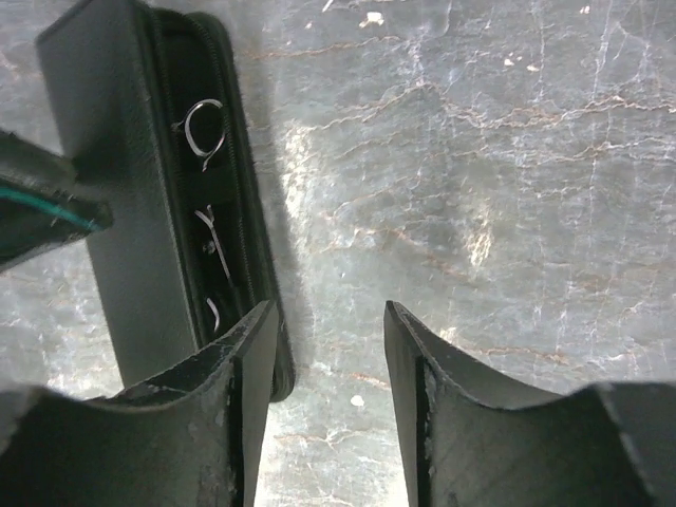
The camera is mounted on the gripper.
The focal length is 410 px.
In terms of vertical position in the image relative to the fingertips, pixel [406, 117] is further up.
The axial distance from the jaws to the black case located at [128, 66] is 9 cm.
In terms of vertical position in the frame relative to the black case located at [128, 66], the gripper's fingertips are further down.
